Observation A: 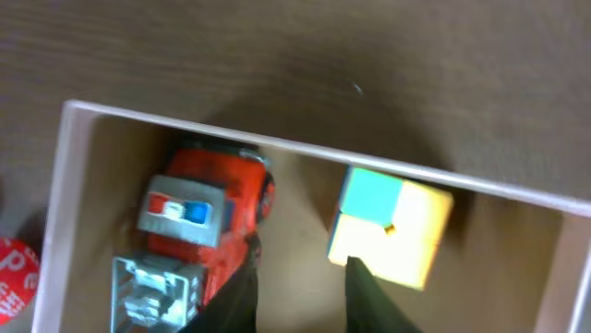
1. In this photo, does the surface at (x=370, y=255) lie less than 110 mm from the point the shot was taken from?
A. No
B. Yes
A
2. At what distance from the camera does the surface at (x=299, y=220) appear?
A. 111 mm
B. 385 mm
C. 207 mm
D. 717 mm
C
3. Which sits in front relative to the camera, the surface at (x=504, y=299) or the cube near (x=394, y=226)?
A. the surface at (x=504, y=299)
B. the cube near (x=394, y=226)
B
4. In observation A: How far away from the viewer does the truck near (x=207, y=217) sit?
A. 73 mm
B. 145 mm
B
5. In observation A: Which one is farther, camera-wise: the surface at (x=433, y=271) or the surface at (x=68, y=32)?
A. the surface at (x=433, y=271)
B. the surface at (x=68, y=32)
B
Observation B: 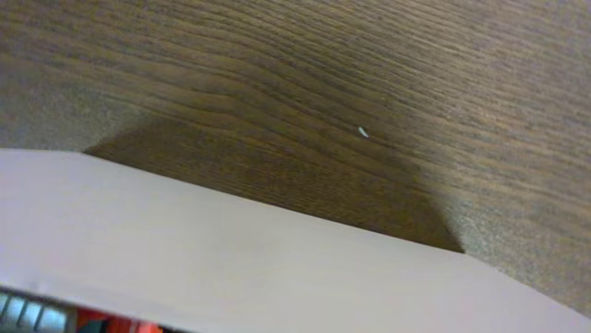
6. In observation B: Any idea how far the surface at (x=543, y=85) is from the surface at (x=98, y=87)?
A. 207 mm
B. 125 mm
A
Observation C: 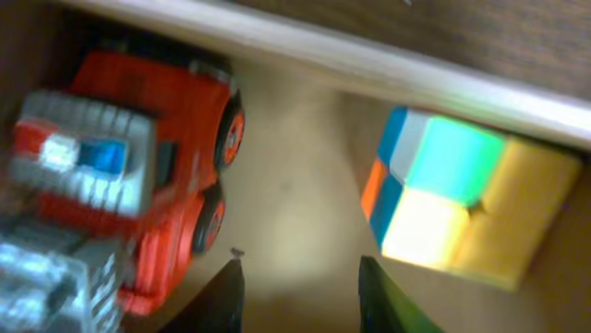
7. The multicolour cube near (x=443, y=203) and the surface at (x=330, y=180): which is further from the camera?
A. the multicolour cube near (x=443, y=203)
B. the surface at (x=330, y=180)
B
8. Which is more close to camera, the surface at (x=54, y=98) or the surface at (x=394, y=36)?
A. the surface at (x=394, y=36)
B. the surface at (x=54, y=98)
B
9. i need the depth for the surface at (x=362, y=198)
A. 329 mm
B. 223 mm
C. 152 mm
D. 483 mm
C
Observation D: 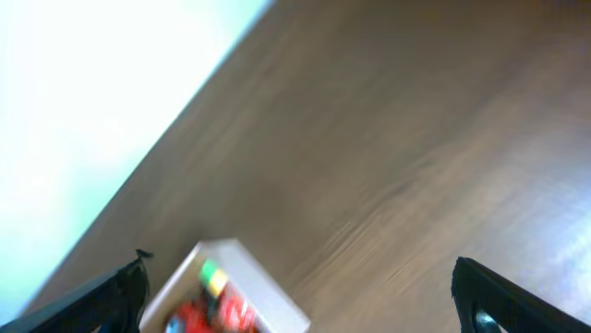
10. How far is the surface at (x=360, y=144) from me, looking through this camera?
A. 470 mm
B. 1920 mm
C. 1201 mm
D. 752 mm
A
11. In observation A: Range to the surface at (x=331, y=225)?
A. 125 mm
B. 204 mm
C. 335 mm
B
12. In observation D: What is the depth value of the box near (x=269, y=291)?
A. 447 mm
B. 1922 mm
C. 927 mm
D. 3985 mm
A
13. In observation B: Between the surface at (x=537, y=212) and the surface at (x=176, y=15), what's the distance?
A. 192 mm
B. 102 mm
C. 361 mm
A
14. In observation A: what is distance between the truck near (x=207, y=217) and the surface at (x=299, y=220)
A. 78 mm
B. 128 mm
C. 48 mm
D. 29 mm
A
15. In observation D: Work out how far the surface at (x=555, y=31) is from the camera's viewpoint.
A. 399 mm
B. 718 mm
A
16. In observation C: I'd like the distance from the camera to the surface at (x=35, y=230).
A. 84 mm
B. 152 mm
A
